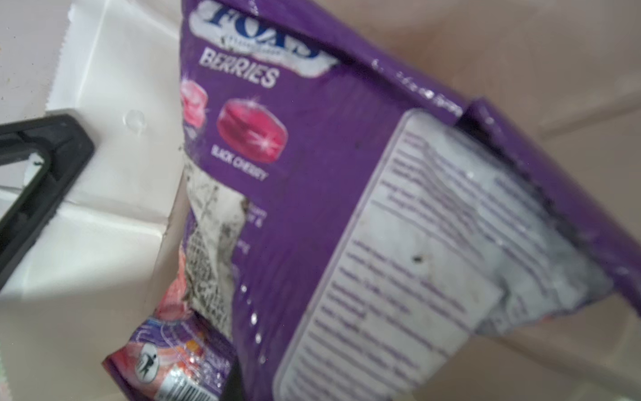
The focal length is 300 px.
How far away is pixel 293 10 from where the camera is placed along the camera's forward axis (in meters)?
0.062

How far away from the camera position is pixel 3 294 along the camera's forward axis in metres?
0.087

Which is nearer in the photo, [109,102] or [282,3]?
[282,3]

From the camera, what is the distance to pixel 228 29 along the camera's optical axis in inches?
2.59

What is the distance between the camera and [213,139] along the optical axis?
6.7 centimetres

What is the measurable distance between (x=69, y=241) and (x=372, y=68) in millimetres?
115

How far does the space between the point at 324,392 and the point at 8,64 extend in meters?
0.568

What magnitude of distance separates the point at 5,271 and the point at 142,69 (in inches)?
3.07

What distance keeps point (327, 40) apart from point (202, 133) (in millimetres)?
34

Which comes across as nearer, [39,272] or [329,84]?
[329,84]

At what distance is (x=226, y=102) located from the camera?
2.60 inches

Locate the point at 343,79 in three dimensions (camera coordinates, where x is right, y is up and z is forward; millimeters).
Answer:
(4, 24, 65)

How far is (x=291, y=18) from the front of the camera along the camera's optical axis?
63mm

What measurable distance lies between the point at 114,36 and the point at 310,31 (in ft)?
0.269

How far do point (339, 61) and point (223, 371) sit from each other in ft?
0.289

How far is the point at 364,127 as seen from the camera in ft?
0.206

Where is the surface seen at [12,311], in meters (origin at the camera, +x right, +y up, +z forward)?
(-0.103, -0.035, 0.087)

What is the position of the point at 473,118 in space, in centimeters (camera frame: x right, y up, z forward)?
(2.7, 1.4, 6.0)

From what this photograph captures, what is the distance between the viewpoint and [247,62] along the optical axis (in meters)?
0.065

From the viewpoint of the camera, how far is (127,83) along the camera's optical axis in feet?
0.340

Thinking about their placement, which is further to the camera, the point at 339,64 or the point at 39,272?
the point at 39,272
